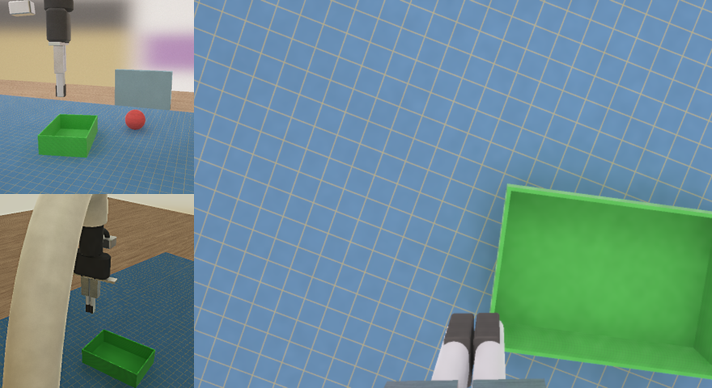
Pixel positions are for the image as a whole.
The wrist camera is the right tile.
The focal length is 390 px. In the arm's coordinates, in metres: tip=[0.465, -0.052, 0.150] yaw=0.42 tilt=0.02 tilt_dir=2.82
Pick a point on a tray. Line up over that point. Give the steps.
Tray: at (620, 281)
Spot straight below the gripper: (488, 257)
Offset right in the image ≈ 0.102 m
Offset up in the image ≈ -0.018 m
Image right, in the arm's axes = (cos(yaw), sin(yaw)) = (cos(0.42), sin(0.42)) = (0.913, 0.408)
Image up, in the arm's axes = (-sin(yaw), cos(yaw)) = (-0.408, 0.913)
Move = offset right * image right + offset up * image up = 0.102 * (0.913, 0.408) + (-0.018) * (-0.408, 0.913) = (0.100, 0.025) m
Goal = tip + move = (0.465, -0.052) + (0.100, 0.025) = (0.565, -0.027) m
Distance to move = sqrt(0.100^2 + 0.025^2) = 0.103 m
Lined up before moving (within 0.02 m)? 0.103 >= 0.02, so no
